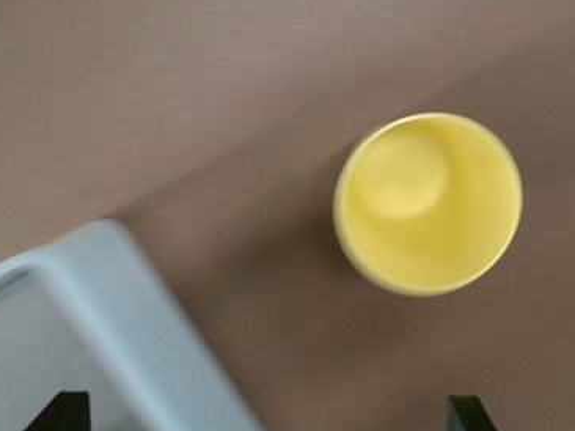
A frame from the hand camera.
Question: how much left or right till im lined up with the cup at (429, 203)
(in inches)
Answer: right 3.0 inches

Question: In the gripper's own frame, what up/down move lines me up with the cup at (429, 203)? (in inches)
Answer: up 1.2 inches

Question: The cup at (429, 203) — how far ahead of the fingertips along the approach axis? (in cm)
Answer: 17.7 centimetres

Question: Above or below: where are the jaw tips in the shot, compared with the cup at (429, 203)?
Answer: below

